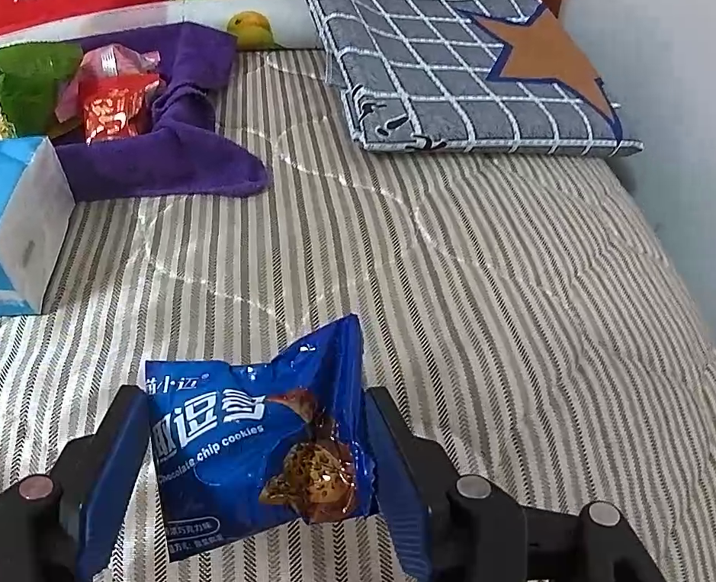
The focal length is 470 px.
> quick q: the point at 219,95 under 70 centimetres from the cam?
Yes
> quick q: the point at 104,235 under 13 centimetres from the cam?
No
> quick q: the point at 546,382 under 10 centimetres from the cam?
No
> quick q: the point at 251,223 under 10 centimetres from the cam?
No
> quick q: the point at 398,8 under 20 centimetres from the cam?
No
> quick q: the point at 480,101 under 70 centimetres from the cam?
Yes
